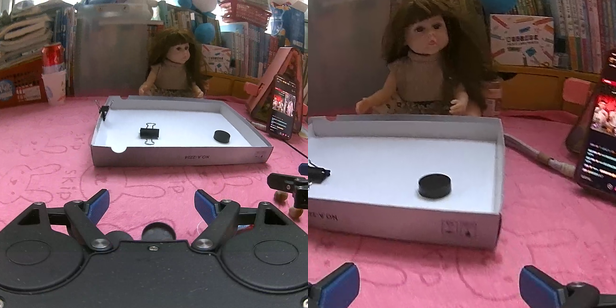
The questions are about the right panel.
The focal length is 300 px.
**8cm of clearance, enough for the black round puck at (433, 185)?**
Yes

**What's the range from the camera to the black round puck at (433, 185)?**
30.1cm

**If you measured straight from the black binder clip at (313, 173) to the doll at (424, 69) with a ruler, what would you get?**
24.9cm

